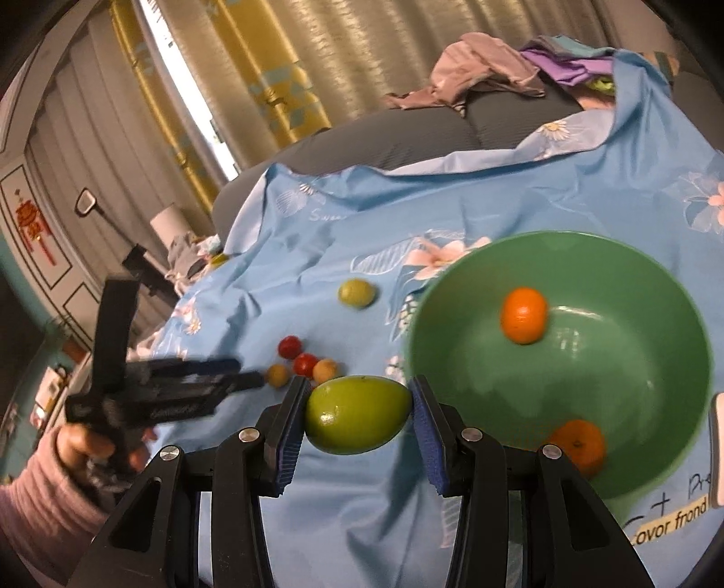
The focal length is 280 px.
Operator: Estimate the true distance between pixel <182, 160> and the green fruit at <358, 415>. Roughly is fine.
Robot: Just about 139 centimeters.
Operator: If you measured straight from pixel <397, 324> to pixel <417, 211> with a ruler, what would you get? Roughly is fine.
Robot: My estimate is 27 centimeters.
Operator: what depth is pixel <417, 211> at
Roughly is fine.
Robot: 47 centimeters.
